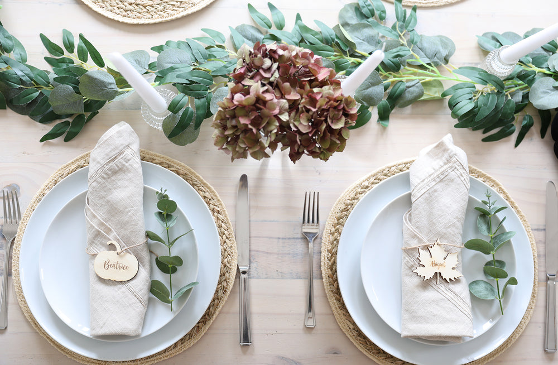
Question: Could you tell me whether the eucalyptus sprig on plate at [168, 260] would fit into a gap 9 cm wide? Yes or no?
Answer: yes

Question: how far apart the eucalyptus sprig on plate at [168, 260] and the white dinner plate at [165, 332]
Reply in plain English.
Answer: distance from the eucalyptus sprig on plate at [168, 260] to the white dinner plate at [165, 332] is roughly 10.7 cm

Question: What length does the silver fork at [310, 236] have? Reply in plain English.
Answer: At full length, the silver fork at [310, 236] measures close to 18.8 cm.

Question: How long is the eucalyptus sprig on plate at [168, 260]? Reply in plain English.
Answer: The span of the eucalyptus sprig on plate at [168, 260] along its longest direction is 15.9 cm.

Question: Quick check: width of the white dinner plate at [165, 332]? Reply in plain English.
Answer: The true width of the white dinner plate at [165, 332] is 27.2 cm.

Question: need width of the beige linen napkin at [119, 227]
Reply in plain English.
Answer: The real width of the beige linen napkin at [119, 227] is roughly 7.3 cm.

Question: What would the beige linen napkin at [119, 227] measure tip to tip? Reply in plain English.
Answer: At full length, the beige linen napkin at [119, 227] measures close to 26.7 cm.

